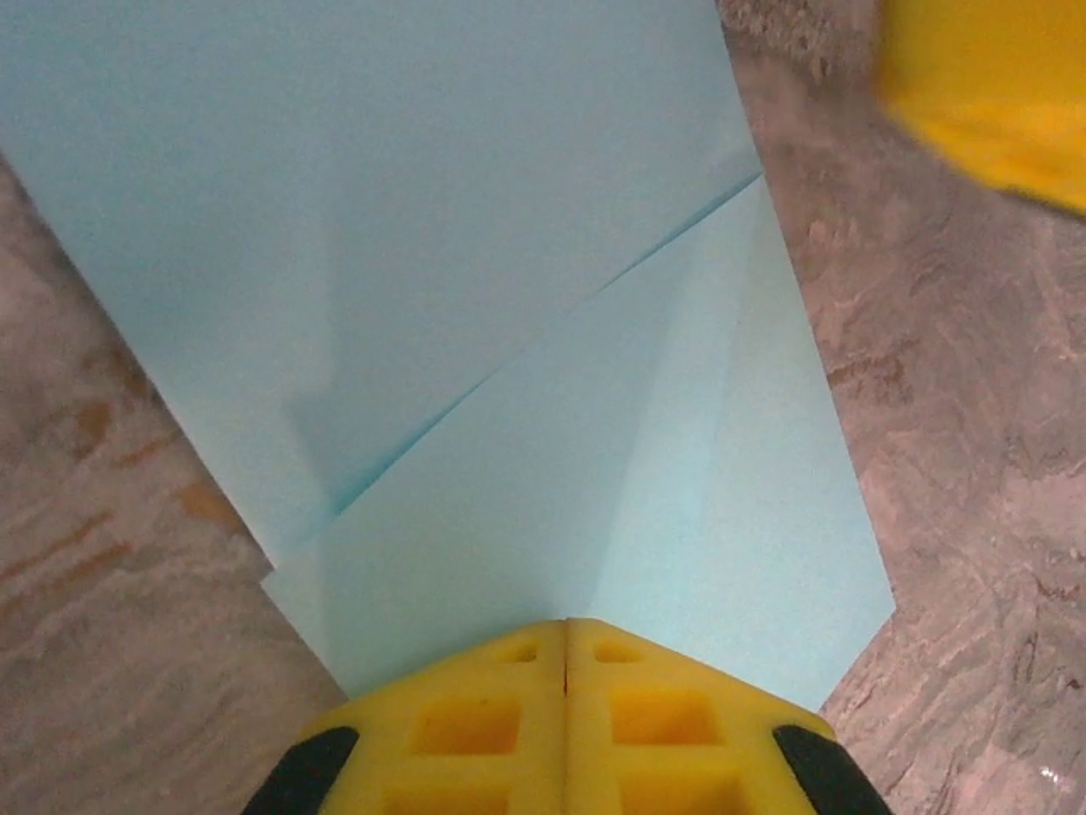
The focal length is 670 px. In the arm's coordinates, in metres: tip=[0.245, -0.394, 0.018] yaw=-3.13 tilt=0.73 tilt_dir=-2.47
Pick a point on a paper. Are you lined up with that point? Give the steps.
Paper: pixel (509, 306)
Where the gripper would land if lowered straight down: (551, 653)
Offset right in the picture ≈ -0.007 m
Offset up in the picture ≈ 0.048 m
Picture right, in the arm's axes = (cos(yaw), sin(yaw)) = (cos(-3.13), sin(-3.13)) = (-1.000, -0.012)
Picture up, in the arm's axes = (-sin(yaw), cos(yaw)) = (0.012, -1.000)
Move = offset right * picture right + offset up * picture up = -0.007 * (-1.000, -0.012) + 0.048 * (0.012, -1.000) = (0.008, -0.048) m
Target = tip + move = (0.245, -0.394) + (0.008, -0.048) = (0.253, -0.442) m
Distance to move = sqrt(0.008^2 + (-0.048)^2) = 0.049 m
Lined up (within 0.02 m)? 0.049 >= 0.02, so no
